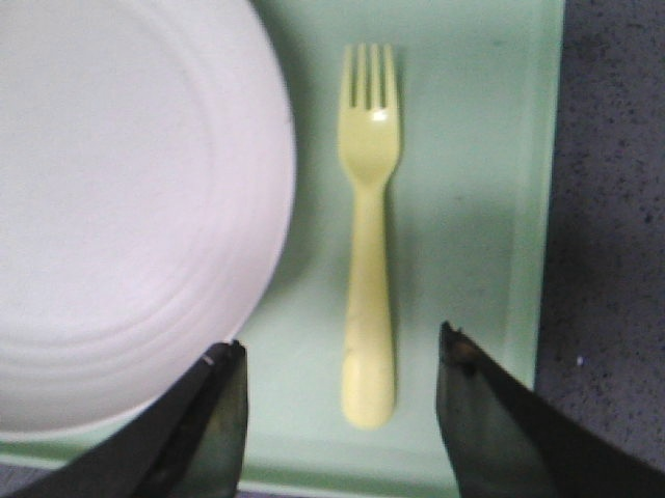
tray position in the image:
x=468, y=156
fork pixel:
x=369, y=239
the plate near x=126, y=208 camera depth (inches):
8.6
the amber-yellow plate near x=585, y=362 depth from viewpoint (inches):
amber-yellow plate not found
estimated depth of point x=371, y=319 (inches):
8.2
